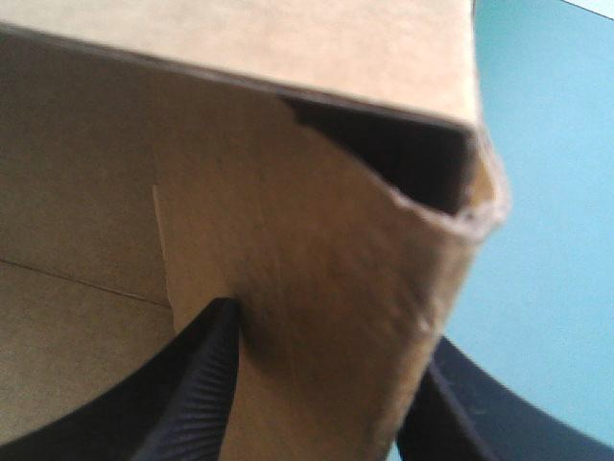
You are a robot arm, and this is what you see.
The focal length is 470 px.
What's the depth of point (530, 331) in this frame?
Maybe 25.2cm.

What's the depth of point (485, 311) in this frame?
Maybe 25.7cm.

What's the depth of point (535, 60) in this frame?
Maybe 36.6cm.

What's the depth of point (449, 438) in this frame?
Maybe 7.4cm.

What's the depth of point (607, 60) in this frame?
Maybe 36.8cm.

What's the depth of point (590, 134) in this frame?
Maybe 32.5cm.

